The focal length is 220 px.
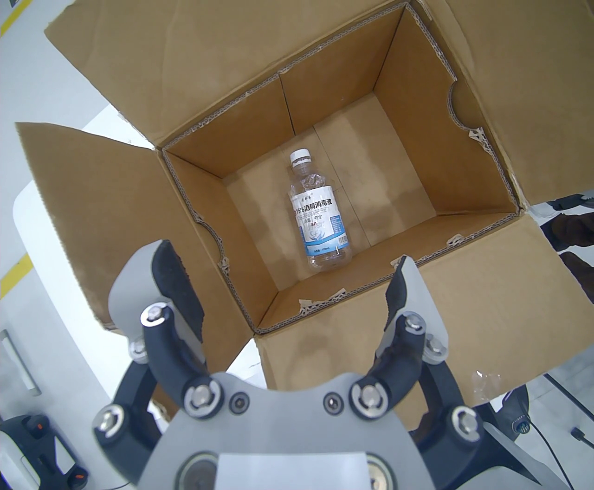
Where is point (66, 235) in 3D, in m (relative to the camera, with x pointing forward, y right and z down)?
(0.125, -0.134, -0.007)

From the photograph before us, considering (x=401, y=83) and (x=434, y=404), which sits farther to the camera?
(x=401, y=83)

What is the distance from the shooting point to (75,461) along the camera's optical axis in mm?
1204

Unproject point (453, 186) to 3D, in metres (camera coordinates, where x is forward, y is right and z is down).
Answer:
(0.278, 0.213, -0.078)

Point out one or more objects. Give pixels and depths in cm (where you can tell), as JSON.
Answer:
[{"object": "clear bottle", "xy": [317, 219]}, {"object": "box", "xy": [465, 297], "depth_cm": 19.1}]

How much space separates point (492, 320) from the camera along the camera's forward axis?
7.04 inches

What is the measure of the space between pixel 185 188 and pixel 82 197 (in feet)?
0.356

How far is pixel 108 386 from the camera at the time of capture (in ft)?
1.515

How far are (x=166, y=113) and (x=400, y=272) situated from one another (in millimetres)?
253

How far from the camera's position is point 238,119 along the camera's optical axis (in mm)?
254

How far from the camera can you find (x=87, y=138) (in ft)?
0.547

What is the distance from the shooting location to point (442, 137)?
25.3cm

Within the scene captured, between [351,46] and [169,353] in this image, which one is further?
[351,46]

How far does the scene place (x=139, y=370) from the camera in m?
0.081

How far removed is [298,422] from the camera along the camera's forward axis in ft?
0.178

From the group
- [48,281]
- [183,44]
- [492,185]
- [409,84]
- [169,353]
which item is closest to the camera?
[169,353]

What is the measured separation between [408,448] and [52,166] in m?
0.225

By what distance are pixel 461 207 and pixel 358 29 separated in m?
0.239
